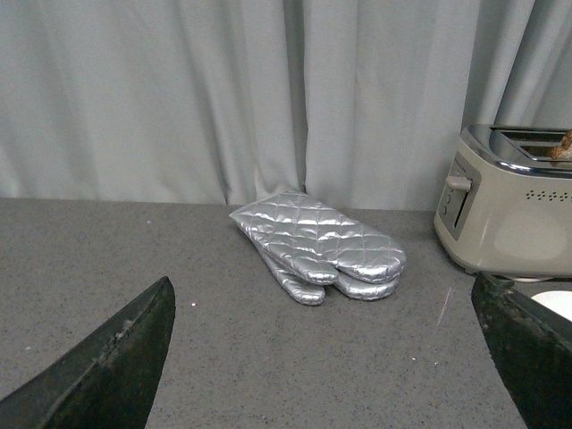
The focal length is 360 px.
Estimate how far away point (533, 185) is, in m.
0.44
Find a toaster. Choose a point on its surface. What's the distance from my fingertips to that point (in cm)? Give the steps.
Where the fingertips would meet: pixel (321, 284), depth: about 10.2 cm
Toaster: pixel (503, 218), depth: about 47.3 cm
Ahead = object depth - fingertip depth = 47.3 - 10.2 = 37.1 cm
Right of the fingertips: about 28.1 cm
Down from the fingertips: about -2.0 cm
Distance = sqrt(ahead^2 + right^2 + down^2) = sqrt(37.1^2 + 28.1^2 + (-2.0)^2) = 46.6 cm
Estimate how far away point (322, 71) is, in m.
0.53
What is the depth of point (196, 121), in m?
0.61
